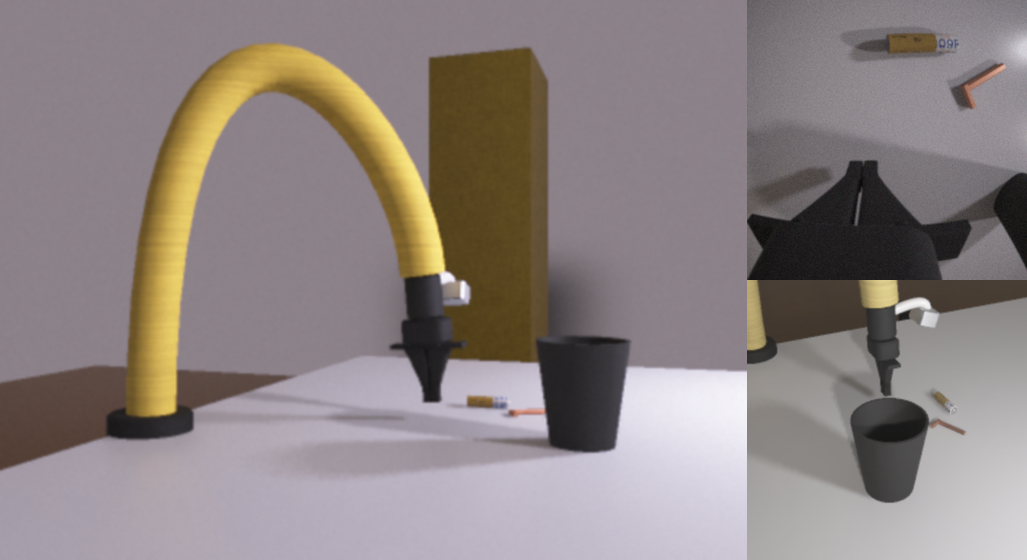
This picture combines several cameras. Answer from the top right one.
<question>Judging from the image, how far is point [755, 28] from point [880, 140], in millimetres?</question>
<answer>I get 137 millimeters.</answer>
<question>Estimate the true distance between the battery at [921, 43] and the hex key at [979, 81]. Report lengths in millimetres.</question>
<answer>Straight line: 57 millimeters.</answer>
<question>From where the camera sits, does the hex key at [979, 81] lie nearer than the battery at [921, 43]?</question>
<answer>no</answer>
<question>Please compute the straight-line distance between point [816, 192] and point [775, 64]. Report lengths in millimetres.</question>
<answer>Somewhere around 111 millimeters.</answer>
